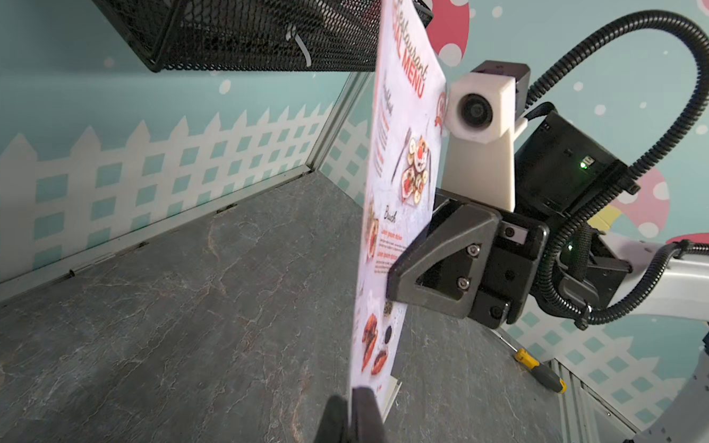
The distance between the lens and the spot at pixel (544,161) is 282mm.
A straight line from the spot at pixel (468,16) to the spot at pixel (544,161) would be 551mm long.
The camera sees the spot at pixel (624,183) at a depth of 257mm.
